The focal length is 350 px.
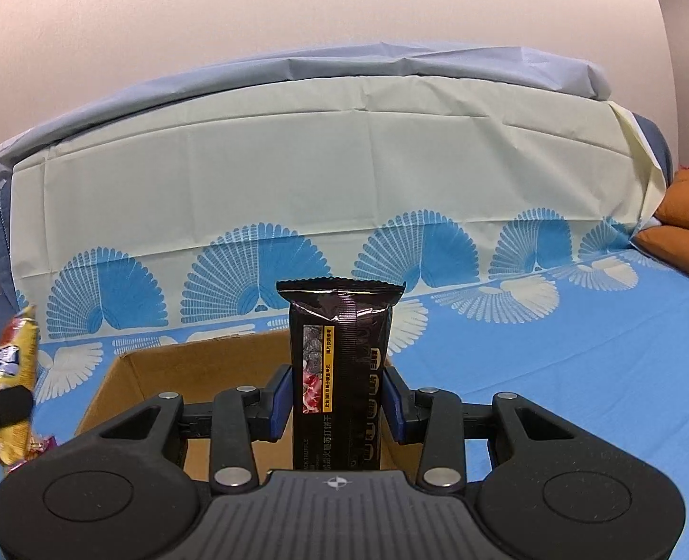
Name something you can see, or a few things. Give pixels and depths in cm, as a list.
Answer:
- black snack packet (342, 347): 11.8 cm

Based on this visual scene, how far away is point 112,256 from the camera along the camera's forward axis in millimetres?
523

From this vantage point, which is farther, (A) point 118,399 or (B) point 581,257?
(B) point 581,257

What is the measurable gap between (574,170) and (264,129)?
2.314ft

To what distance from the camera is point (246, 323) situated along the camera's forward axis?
588 mm

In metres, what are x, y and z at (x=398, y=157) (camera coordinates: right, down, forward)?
(0.098, -0.222, 0.611)

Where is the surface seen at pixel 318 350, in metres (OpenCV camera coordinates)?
(-0.009, 0.024, 0.118)

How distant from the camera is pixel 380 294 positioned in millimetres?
121

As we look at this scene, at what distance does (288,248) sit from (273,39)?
18.33 inches

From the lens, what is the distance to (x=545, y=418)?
2.86 inches

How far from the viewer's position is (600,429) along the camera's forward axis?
0.992ft

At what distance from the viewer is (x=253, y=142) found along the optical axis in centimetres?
55.5

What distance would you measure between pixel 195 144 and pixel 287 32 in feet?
1.12

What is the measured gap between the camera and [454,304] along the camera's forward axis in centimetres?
61.3

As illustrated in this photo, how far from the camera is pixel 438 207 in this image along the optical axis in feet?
2.10

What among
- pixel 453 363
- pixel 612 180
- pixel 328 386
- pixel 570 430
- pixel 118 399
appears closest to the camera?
pixel 570 430

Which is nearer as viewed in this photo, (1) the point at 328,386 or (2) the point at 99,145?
(1) the point at 328,386

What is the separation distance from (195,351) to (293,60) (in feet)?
1.73
